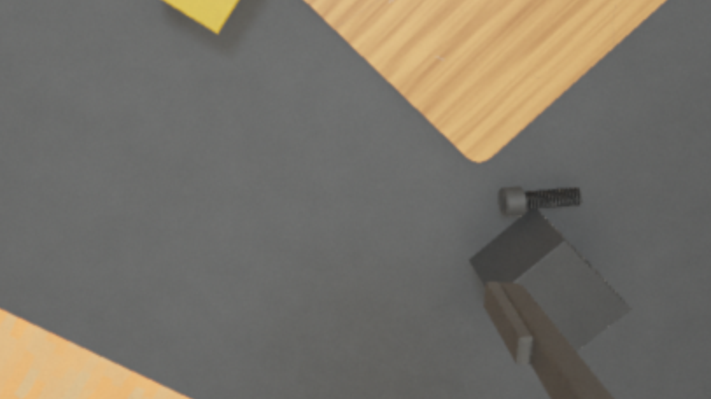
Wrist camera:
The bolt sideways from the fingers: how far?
0.189 m to the right.
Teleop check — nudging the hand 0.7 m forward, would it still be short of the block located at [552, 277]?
Nope.
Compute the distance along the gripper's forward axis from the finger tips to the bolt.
Approximately 0.320 m.
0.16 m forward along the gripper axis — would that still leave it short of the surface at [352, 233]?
Yep.
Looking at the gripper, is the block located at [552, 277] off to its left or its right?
Right.
